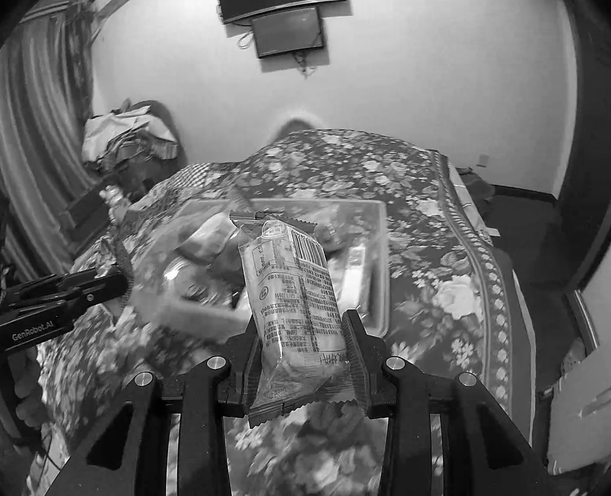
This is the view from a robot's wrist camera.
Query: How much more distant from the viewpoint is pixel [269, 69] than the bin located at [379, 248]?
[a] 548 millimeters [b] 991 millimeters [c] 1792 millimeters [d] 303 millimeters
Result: [b] 991 millimeters
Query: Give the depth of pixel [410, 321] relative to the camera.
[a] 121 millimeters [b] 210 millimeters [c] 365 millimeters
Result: [b] 210 millimeters
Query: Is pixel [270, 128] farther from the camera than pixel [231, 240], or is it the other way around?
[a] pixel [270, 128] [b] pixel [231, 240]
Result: [a] pixel [270, 128]
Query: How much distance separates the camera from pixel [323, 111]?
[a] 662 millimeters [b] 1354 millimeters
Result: [b] 1354 millimeters
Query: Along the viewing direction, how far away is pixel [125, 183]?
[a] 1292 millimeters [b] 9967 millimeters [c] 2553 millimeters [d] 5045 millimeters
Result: [a] 1292 millimeters
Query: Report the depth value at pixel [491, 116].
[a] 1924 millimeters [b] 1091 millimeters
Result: [b] 1091 millimeters
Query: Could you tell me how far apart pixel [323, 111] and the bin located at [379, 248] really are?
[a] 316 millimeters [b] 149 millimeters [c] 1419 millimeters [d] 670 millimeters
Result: [c] 1419 millimeters
